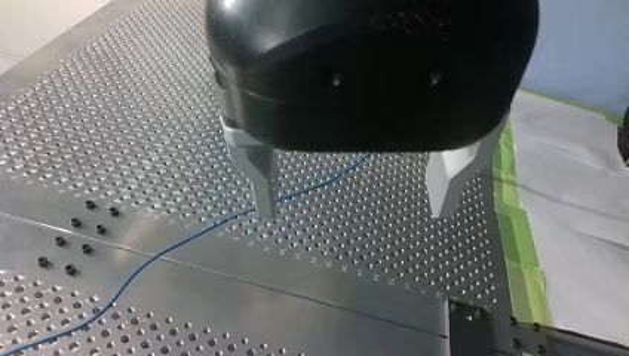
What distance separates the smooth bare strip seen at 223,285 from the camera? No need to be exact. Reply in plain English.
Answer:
Maybe 50 cm.
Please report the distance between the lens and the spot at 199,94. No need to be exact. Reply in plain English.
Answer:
Maybe 76 cm.
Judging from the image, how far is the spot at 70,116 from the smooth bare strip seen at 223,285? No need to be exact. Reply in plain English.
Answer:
Close to 36 cm.
